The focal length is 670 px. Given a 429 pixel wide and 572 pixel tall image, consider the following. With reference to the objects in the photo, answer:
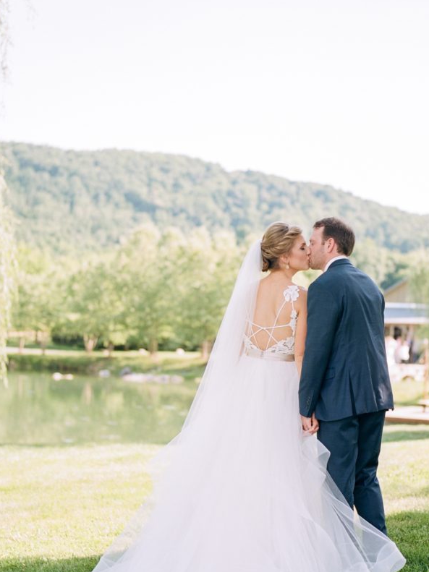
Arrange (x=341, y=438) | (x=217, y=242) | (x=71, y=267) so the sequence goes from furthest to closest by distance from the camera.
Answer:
(x=71, y=267) > (x=217, y=242) > (x=341, y=438)

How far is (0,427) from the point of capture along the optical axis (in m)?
17.3

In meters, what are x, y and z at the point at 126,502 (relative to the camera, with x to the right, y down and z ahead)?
(-0.92, 2.27, 6.93)

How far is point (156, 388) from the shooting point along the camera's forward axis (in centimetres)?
3034

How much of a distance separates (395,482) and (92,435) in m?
10.8

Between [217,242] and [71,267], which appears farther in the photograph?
[71,267]

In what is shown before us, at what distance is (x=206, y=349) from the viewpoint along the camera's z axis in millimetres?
40313

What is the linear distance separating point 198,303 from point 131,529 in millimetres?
32602

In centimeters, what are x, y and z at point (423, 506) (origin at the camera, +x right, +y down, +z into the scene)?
(180, 190, 561)

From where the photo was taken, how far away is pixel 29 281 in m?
46.0

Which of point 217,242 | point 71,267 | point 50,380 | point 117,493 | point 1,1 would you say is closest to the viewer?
point 117,493

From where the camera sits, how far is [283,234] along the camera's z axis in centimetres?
434

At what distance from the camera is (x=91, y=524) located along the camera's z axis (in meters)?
5.96

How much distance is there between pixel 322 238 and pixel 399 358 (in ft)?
99.0

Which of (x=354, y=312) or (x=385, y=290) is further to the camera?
(x=385, y=290)

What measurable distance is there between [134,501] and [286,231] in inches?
155

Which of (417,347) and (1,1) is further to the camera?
(417,347)

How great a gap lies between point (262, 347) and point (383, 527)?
1371mm

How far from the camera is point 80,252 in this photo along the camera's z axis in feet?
261

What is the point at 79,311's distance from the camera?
4386 cm

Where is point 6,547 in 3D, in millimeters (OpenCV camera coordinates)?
(-1659, 2088, 5330)

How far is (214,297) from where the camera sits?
36181 mm

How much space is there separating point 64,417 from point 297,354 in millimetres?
16732
